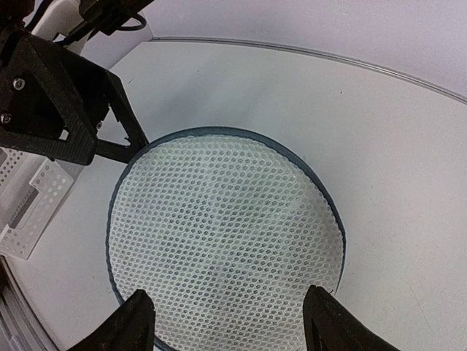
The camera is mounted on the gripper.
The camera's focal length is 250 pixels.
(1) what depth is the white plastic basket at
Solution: 32.2 cm
